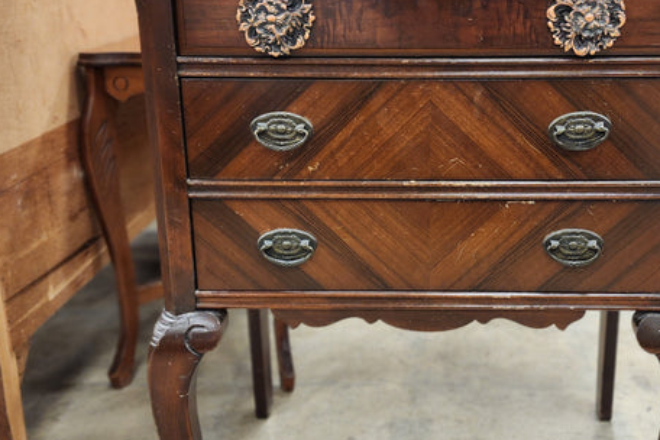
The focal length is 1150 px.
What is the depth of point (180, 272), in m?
1.204
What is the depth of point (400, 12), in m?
1.112
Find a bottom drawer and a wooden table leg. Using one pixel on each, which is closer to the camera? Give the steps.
Bottom drawer: at (430, 246), depth ~ 118.6 cm
Wooden table leg: at (110, 212), depth ~ 174.2 cm
Compare the depths: 118.6 < 174.2
Answer: bottom drawer
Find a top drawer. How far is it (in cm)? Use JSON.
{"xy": [434, 13], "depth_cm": 111.0}
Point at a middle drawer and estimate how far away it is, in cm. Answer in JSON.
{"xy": [433, 129], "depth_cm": 114.4}
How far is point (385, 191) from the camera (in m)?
1.167
